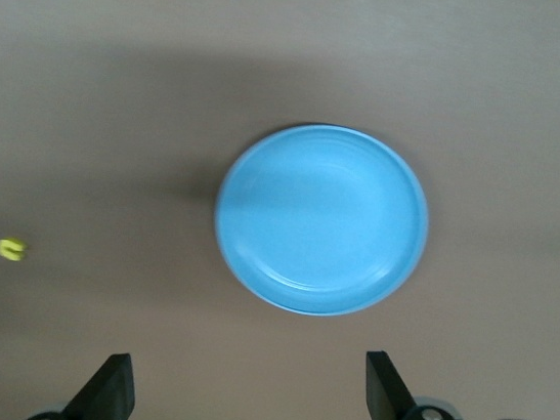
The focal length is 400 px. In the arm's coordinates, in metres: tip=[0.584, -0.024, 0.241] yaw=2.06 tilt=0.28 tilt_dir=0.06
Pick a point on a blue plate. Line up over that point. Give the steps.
Blue plate: at (322, 219)
Going straight down, the gripper lands at: (291, 186)
Offset right in the picture ≈ 0.031 m
Offset up in the picture ≈ -0.033 m
Picture right, in the arm's axes = (cos(yaw), sin(yaw)) = (cos(2.06), sin(2.06)) = (-0.470, 0.883)
Picture up, in the arm's axes = (-sin(yaw), cos(yaw)) = (-0.883, -0.470)
Move = offset right × picture right + offset up × picture up = 0.031 × (-0.470, 0.883) + (-0.033) × (-0.883, -0.470) = (0.015, 0.043) m
Goal = tip + move = (0.584, -0.024) + (0.015, 0.043) = (0.599, 0.019) m
Distance to move = √(0.015² + 0.043²) = 0.046 m
Lined up to begin with (within 0.02 m)? 0.046 ≥ 0.02, so no
